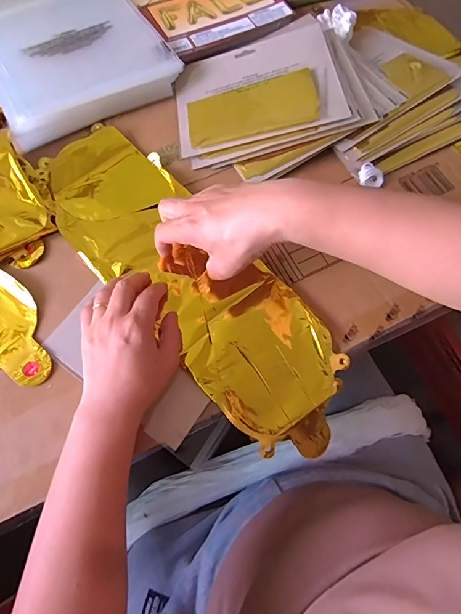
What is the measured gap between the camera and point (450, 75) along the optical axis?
491 mm

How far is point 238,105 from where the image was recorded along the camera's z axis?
1.510ft

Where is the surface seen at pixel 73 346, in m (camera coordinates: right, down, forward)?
(-0.159, 0.039, 0.380)

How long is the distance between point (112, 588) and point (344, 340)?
11.44 inches

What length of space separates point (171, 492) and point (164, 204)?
0.37m

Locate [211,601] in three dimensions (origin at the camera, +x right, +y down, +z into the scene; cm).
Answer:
(-2.1, 29.6, 40.6)

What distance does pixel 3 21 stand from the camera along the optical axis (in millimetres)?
495

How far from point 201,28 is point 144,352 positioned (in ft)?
1.56

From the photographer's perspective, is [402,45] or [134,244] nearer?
[134,244]

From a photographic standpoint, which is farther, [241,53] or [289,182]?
[241,53]

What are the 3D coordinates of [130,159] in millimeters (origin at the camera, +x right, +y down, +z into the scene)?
(-121, -179, 454)

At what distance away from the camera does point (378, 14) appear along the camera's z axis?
59.4cm

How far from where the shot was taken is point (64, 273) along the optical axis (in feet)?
1.32

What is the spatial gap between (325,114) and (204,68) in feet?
0.60

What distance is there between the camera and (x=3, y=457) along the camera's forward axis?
1.106 ft

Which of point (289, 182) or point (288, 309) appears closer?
point (289, 182)

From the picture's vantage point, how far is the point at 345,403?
2.212 feet

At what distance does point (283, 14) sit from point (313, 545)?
658 millimetres

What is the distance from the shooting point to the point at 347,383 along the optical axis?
67.8 cm

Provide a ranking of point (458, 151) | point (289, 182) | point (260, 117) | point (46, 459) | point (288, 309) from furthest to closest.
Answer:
point (458, 151) → point (260, 117) → point (288, 309) → point (46, 459) → point (289, 182)

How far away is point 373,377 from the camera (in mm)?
671

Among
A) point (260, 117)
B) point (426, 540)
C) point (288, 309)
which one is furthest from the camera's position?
point (260, 117)

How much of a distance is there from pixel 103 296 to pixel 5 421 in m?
0.15
